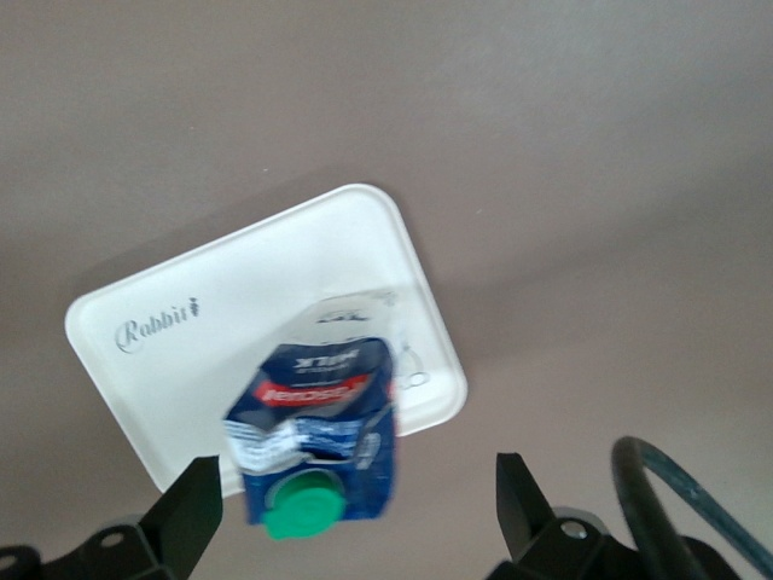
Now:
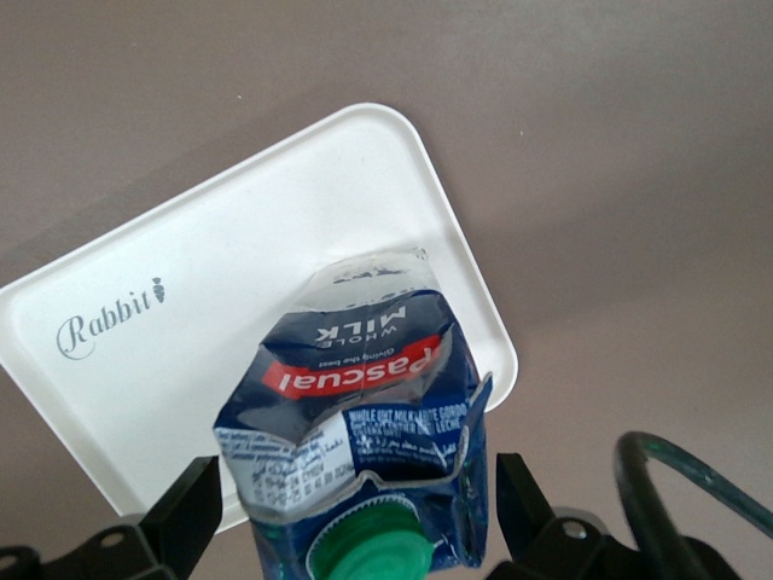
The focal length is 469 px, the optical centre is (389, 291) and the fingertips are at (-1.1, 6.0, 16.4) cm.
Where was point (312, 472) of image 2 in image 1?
[273, 449]
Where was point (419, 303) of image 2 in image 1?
[367, 348]
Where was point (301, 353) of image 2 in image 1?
[283, 375]
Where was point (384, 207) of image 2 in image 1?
[368, 260]
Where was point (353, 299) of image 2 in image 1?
[327, 337]
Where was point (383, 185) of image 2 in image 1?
[368, 244]
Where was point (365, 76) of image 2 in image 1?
[361, 161]
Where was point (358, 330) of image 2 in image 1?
[324, 362]
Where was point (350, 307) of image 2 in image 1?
[323, 344]
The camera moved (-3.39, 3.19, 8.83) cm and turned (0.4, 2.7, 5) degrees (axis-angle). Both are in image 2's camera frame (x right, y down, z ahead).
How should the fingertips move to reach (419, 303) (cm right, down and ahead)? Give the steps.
Match in image 1: (367, 348)
Lens distortion: small
With the camera's turn undone = (367, 348) rotated by (-0.4, -2.7, -5) degrees = (350, 354)
Disparity in x = 350 - 419 = -69 px
Pixels from centre = 350 - 389 = -39 px
Depth = (focal length * move right - pixels from centre * move ahead) / disparity = (469 * (-3.39) - (-39) * 8.83) / (-69) = (-1589.91 - (-344.37)) / (-69) = -1245.54 / (-69) = 18.1 cm
Right of the camera = (x - centre x) * depth / focal length = (419 - 389) * 18.1 / 469 = 1.2 cm
Down from the camera = (y - centre y) * depth / focal length = (303 - 291) * 18.1 / 469 = 0.5 cm
Offset = (right, down, depth) - fingertips = (1.2, 0.5, 18.1) - (-1.1, 6.0, 16.4) = (2.3, -5.5, 1.7) cm
Would the fingertips close on that exact spot? no
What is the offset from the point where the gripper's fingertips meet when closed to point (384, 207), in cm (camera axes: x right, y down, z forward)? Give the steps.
Match in image 1: (368, 260)
Lens distortion: small
With the camera's turn undone = (368, 260) rotated by (-0.4, -2.7, -5) degrees = (343, 266)
Disparity in y = 266 - 207 = 59 px
Pixels from centre = 266 - 291 = -25 px
Depth = (focal length * move down - pixels from centre * move ahead) / disparity = (469 * 3.19 - (-25) * 8.83) / 59 = (1496.11 - (-220.75)) / 59 = 1716.86 / 59 = 29.1 cm
Right of the camera = (x - centre x) * depth / focal length = (384 - 389) * 29.1 / 469 = -0.3 cm
Down from the camera = (y - centre y) * depth / focal length = (207 - 291) * 29.1 / 469 = -5.2 cm
Offset = (right, down, depth) - fingertips = (-0.3, -5.2, 29.1) - (-1.1, 6.0, 16.4) = (0.8, -11.2, 12.7) cm
Would the fingertips close on that exact spot? no
